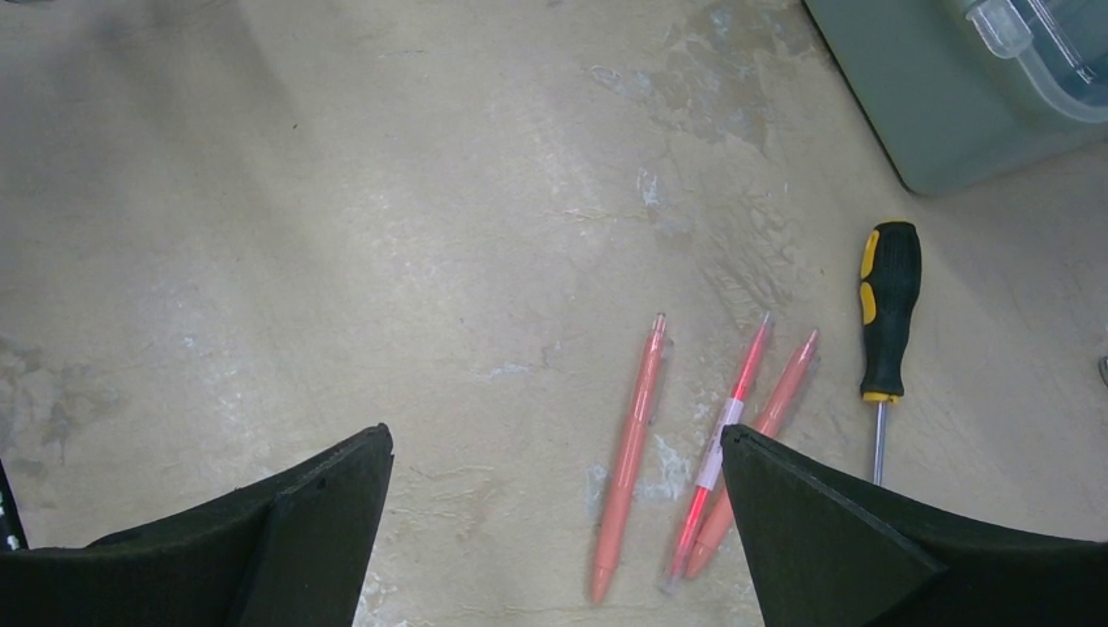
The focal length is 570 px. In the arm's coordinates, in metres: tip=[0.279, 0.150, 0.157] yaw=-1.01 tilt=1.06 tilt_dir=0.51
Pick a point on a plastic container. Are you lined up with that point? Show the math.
Plastic container: pixel (975, 72)
Where the gripper would land if lowered vertically: (536, 443)
Gap right in the picture ~ 0.199 m
Gap up in the picture ~ 0.164 m
Picture right, in the arm's axes = (cos(yaw), sin(yaw)) = (cos(-1.01), sin(-1.01)) = (0.532, -0.847)
Picture up, in the arm's axes = (-sin(yaw), cos(yaw)) = (0.847, 0.532)
Move = gap right * picture right + gap up * picture up = 0.199 * (0.532, -0.847) + 0.164 * (0.847, 0.532) = (0.245, -0.081) m
Goal = tip + move = (0.279, 0.150) + (0.245, -0.081) = (0.524, 0.069) m
Length of the move = sqrt(0.245**2 + (-0.081)**2) = 0.258 m
Lined up (within 0.02 m)? 0.258 >= 0.02, so no
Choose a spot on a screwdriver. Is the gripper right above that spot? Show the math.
Screwdriver: pixel (890, 260)
Where the gripper would land if lowered vertically: (536, 443)
Gap right in the picture ~ 0.188 m
Gap up in the picture ~ 0.094 m
Picture right, in the arm's axes = (cos(yaw), sin(yaw)) = (cos(-1.01), sin(-1.01)) = (0.532, -0.847)
Picture up, in the arm's axes = (-sin(yaw), cos(yaw)) = (0.847, 0.532)
Move = gap right * picture right + gap up * picture up = 0.188 * (0.532, -0.847) + 0.094 * (0.847, 0.532) = (0.180, -0.109) m
Goal = tip + move = (0.279, 0.150) + (0.180, -0.109) = (0.459, 0.041) m
Length of the move = sqrt(0.180**2 + (-0.109)**2) = 0.210 m
Lined up (within 0.02 m)? 0.210 >= 0.02, so no
